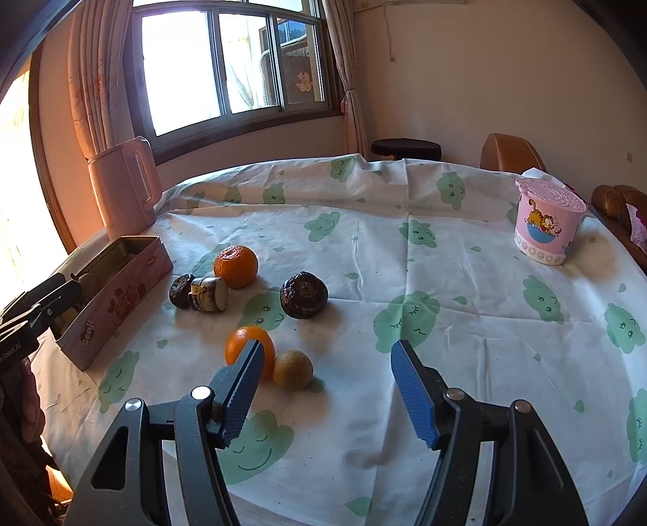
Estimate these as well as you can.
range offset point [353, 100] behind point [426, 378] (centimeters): 175.8
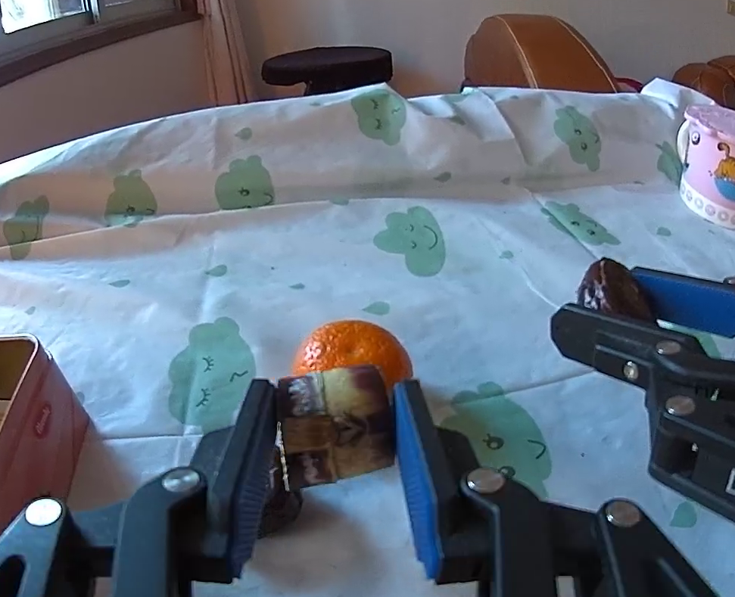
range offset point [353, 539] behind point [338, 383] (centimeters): 2.4
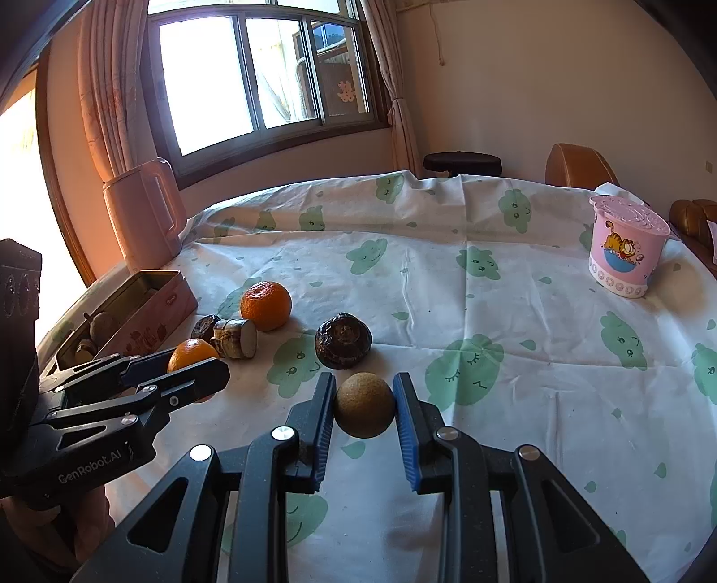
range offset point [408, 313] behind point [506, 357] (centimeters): 5.5
